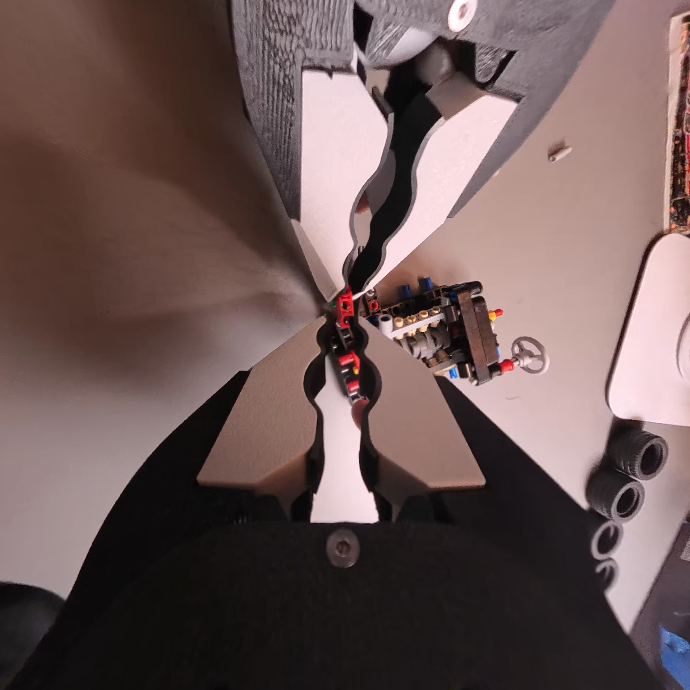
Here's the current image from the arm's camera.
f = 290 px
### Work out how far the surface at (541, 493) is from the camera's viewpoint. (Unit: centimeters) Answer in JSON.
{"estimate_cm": 6.2}

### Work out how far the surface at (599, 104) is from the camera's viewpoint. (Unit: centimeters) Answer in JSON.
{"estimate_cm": 21.3}

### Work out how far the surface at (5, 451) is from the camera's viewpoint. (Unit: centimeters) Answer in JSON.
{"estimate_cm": 14.6}

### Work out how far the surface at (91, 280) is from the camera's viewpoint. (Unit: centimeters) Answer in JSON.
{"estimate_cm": 14.5}

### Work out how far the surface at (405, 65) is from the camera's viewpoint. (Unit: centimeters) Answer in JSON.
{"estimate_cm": 9.5}

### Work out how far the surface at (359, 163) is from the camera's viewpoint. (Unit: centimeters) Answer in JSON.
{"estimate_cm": 8.8}

